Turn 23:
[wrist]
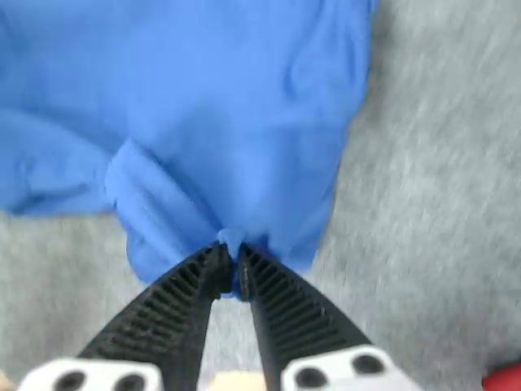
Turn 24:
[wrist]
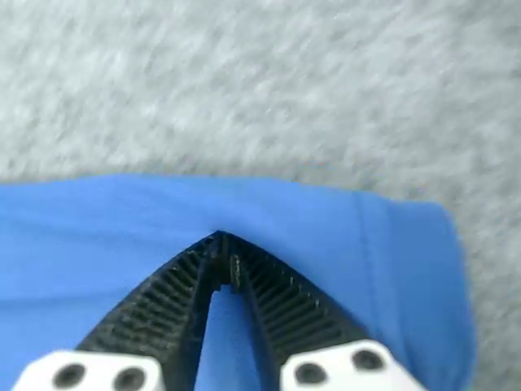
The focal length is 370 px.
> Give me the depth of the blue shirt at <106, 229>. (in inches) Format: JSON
{"answer_in": 5.0}
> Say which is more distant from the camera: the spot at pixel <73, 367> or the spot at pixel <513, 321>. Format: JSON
{"answer": "spot at pixel <513, 321>"}
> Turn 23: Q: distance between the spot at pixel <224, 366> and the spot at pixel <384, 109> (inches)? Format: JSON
{"answer_in": 8.7}
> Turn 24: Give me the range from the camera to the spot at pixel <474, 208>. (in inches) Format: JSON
{"answer_in": 4.9}
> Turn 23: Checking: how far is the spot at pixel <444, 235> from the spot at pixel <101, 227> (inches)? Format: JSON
{"answer_in": 9.1}
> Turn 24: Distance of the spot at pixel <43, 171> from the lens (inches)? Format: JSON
{"answer_in": 5.3}
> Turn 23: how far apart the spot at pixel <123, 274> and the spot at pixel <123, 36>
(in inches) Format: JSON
{"answer_in": 6.2}
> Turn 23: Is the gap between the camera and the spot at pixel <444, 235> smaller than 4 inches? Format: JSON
{"answer": false}
